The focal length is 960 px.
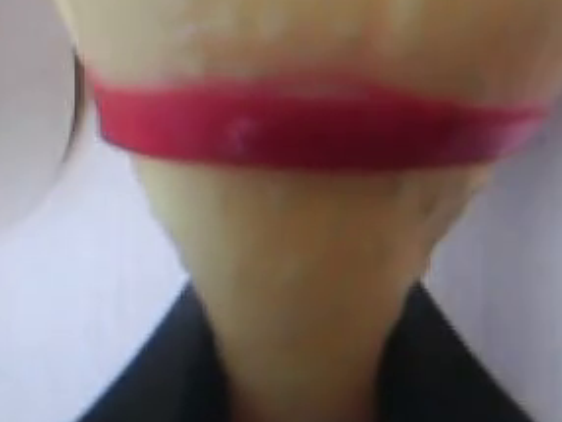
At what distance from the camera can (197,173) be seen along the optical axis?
8.5 centimetres

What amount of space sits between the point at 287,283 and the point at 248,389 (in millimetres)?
11

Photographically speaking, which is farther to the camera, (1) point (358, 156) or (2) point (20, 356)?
(2) point (20, 356)

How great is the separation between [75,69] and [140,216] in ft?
0.112

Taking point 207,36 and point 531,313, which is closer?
point 207,36

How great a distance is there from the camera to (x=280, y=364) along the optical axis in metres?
0.093

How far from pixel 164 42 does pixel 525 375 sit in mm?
101

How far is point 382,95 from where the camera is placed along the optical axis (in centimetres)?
7.9

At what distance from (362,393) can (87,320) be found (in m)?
0.144

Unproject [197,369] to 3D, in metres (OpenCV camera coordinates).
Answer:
(-0.007, 0.014, 0.090)

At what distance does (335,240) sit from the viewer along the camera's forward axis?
0.282 feet

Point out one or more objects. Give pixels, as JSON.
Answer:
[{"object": "red ring", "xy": [309, 130]}]

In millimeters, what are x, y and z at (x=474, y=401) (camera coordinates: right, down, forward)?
(16, 16, 85)

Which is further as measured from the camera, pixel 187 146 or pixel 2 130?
pixel 2 130

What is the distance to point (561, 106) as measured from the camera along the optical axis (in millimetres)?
141

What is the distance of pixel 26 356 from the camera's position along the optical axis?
245mm

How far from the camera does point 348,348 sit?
9.2 cm

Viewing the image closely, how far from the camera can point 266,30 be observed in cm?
7.7
